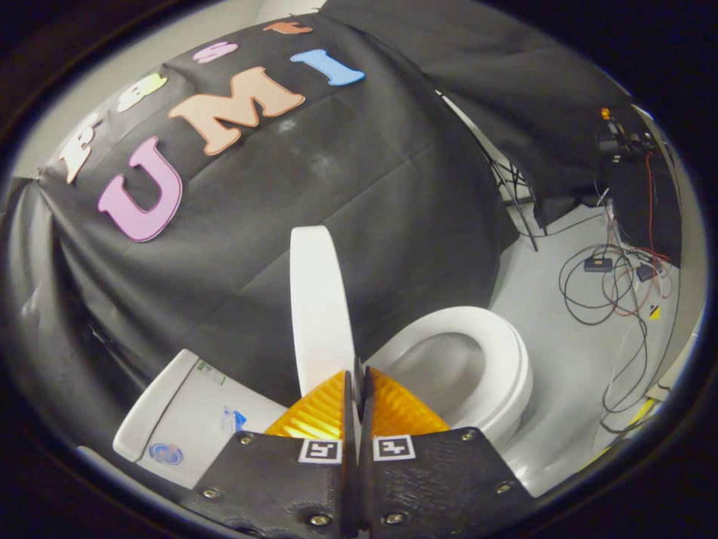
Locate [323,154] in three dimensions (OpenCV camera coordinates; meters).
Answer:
(-0.103, -0.388, 0.643)

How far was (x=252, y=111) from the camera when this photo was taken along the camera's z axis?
54.8 centimetres

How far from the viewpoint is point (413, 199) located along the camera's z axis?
70.7 cm

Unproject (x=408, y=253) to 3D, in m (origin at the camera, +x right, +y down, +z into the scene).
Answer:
(0.149, -0.056, 0.726)

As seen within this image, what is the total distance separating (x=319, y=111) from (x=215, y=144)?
1.124 feet

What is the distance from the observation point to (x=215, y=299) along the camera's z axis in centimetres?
62.0

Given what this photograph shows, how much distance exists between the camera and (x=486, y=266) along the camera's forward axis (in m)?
0.839

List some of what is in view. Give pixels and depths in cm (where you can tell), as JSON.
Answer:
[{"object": "open bowl", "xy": [443, 367], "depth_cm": 41.6}, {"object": "white toilet seat", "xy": [508, 359], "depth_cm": 26.9}, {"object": "toilet lid", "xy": [318, 307]}, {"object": "pale floor", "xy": [544, 299], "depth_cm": 72.3}, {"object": "white tank", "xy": [185, 419], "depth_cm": 20.6}, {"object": "black cloth wall", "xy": [319, 187], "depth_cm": 65.2}]

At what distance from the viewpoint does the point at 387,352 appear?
1.501 ft

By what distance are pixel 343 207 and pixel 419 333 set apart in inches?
17.22

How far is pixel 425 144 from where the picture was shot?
27.43 inches

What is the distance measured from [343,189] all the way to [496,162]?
855mm

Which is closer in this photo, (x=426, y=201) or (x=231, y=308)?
(x=231, y=308)

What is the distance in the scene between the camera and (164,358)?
52.8 cm

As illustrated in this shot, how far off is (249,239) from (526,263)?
109.6cm

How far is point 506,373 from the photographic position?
0.255 m

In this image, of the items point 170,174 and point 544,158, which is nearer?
point 170,174
